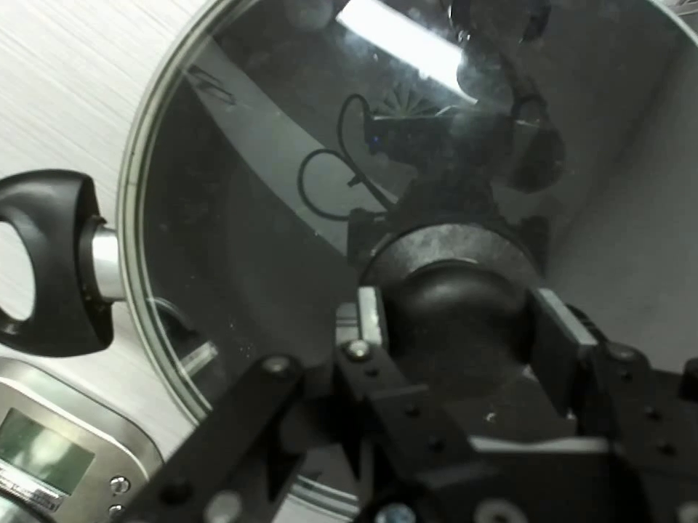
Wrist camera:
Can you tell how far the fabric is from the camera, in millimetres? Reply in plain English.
I can't find the fabric in this picture.
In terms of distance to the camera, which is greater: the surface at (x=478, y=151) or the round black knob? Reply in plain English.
Between the surface at (x=478, y=151) and the round black knob, the greater distance from the camera belongs to the surface at (x=478, y=151).
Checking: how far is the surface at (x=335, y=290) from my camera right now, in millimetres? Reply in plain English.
The scene depth at the surface at (x=335, y=290) is 213 mm.
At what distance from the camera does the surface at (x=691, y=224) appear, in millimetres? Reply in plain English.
Measured from the camera, the surface at (x=691, y=224) is 192 mm away.
